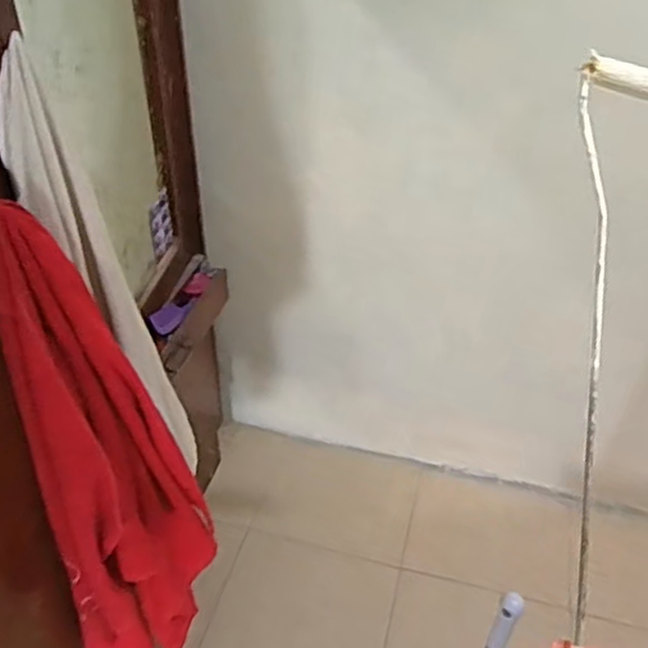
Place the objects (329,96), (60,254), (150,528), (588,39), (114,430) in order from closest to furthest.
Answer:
(60,254) → (114,430) → (150,528) → (588,39) → (329,96)

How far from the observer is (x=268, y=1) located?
1.375 metres

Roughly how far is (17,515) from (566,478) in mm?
1289

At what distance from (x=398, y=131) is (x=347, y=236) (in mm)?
297

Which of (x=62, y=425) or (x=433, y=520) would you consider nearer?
(x=62, y=425)

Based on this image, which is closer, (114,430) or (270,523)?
(114,430)

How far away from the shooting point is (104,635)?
1337 millimetres

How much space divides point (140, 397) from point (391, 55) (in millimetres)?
837

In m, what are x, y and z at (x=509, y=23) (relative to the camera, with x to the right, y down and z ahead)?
(0.350, -0.570, 1.350)

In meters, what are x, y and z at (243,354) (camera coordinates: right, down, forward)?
(-0.221, 0.082, 1.959)

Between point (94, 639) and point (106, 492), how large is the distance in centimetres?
42.9

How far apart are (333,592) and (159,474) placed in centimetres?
77.4

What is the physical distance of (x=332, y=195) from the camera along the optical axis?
1.646 m

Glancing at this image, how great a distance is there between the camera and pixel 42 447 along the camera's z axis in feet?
3.372

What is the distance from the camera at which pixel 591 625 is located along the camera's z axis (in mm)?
1649

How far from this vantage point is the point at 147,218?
1.348 m

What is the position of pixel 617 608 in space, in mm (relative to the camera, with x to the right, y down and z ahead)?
(767, 744, 1893)

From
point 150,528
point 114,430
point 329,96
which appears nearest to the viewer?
point 114,430

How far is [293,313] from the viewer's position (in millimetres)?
1874

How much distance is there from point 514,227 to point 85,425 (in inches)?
38.73

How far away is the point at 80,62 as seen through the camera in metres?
1.022

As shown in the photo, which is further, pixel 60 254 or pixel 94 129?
pixel 94 129

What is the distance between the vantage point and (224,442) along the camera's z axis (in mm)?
2035
